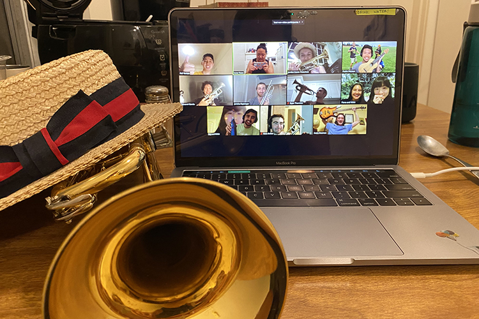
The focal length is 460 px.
Can you tell if the laptop screen is closer to the camera than the spot at pixel (150, 249)?
Answer: No
Roughly how far is the laptop keyboard seen at (320, 187) from the yellow sticky note seen at (376, 11) in the actual scene (millimeters)? Number only.
Answer: 231
What distance separates the spot at pixel (403, 247) from the camera (millimeters)? Number only.
Answer: 421
What's the distance to the laptop keyboard from the camera position (millimeters)? Number only.
Answer: 538
Tell me the distance from the camera to the yellow sticky note. Report lengths in millimeters. Number only.
Answer: 570
distance from camera to the spot at pixel (387, 138) (millimeters)? Number only.
Answer: 593
Work out how far the spot at pixel (416, 210) is from the camera's viewpoint. Report lengths in millimeters. Number only.
Answer: 480
Give the 3D distance separating the spot at pixel (150, 249) and the laptop screen seen at (287, 86). Report lengths in millimeters. Number only.
Answer: 278
